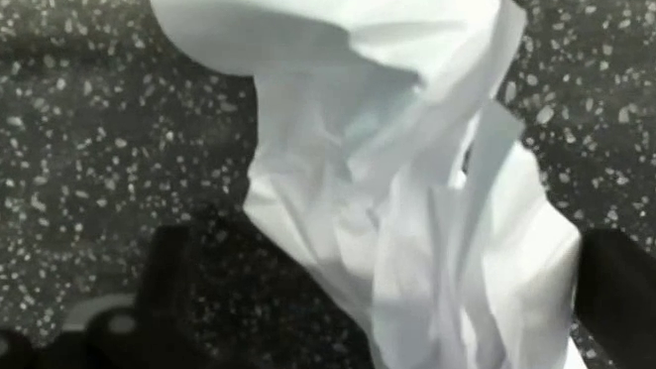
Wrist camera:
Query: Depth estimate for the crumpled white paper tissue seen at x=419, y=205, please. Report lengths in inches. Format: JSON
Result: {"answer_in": 6.3}
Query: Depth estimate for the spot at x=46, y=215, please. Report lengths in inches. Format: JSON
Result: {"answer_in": 7.1}
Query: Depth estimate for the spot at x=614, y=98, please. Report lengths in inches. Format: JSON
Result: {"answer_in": 7.0}
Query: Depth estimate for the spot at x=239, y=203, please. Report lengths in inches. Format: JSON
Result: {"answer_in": 7.2}
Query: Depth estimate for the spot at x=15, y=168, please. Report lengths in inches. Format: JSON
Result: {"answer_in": 6.9}
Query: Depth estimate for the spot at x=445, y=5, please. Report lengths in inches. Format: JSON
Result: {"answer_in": 6.2}
